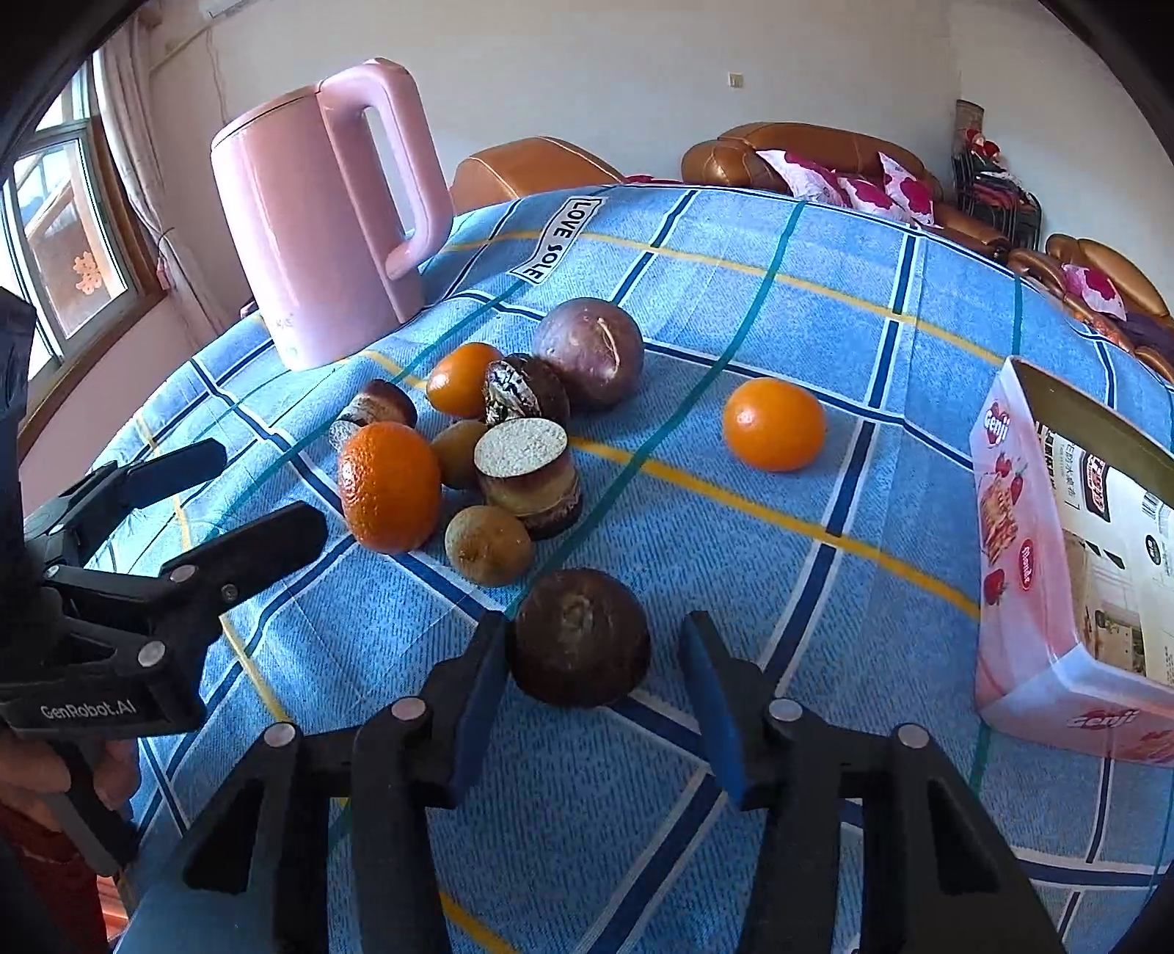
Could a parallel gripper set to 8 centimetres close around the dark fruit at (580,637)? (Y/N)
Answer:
Y
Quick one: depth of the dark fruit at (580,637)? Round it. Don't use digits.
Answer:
Ten centimetres
